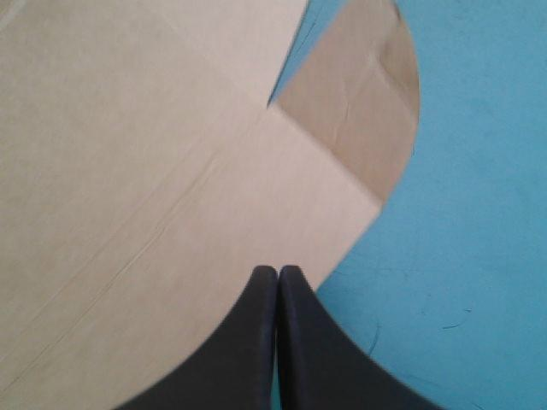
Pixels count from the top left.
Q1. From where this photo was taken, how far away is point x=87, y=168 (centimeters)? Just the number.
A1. 27.5

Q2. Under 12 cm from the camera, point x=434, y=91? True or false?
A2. False

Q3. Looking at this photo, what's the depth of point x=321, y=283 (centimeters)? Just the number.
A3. 26.7

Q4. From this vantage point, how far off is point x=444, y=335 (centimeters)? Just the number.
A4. 26.2

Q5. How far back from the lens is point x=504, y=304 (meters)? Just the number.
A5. 0.265

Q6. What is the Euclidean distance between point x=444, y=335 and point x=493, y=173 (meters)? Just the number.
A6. 0.109

